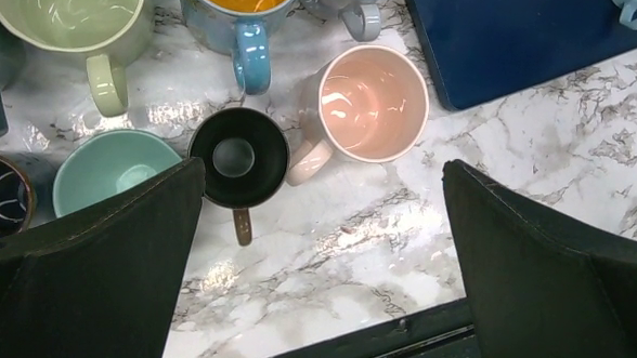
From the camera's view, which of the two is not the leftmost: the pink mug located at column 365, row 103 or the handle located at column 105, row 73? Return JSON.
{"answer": "the pink mug"}
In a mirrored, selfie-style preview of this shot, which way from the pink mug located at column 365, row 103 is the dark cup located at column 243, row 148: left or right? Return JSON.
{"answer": "right"}
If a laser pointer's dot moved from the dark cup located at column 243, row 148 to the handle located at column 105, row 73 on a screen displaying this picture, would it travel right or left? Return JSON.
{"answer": "left"}
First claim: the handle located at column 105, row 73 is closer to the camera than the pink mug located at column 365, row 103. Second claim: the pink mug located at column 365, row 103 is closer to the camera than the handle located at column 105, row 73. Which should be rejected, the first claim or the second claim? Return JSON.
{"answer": "the second claim"}
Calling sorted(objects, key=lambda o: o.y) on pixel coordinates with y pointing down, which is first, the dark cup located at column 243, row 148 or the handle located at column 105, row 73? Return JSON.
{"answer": "the handle"}
